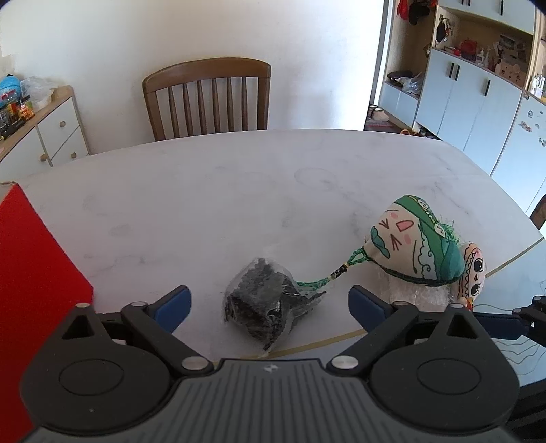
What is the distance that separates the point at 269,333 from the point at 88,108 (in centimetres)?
106.6

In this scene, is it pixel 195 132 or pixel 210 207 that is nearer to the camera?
pixel 210 207

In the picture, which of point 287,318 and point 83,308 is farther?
point 287,318

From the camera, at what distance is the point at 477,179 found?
0.31 m

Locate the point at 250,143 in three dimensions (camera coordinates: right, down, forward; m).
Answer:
(-0.026, -0.107, 0.319)

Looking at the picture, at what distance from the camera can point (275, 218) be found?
0.22 m

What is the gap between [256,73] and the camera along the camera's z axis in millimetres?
760

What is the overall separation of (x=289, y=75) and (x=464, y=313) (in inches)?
40.61

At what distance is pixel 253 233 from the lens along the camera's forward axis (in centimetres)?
21.1

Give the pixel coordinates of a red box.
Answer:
(31,290)

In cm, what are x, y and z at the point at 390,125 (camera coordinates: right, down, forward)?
(126.0, -106.6, 231.7)

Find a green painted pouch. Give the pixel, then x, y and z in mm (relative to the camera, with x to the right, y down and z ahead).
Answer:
(416, 242), at (92, 10, 142)

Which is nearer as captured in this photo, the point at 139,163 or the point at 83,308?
the point at 83,308

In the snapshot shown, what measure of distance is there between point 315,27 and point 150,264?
3.312 ft

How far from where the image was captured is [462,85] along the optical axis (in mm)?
1355

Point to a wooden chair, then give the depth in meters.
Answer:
[216,68], 0.738 meters

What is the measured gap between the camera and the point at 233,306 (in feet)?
0.47

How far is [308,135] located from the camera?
34.2 centimetres

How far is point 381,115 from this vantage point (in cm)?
234.0

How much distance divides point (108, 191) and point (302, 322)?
0.25 metres
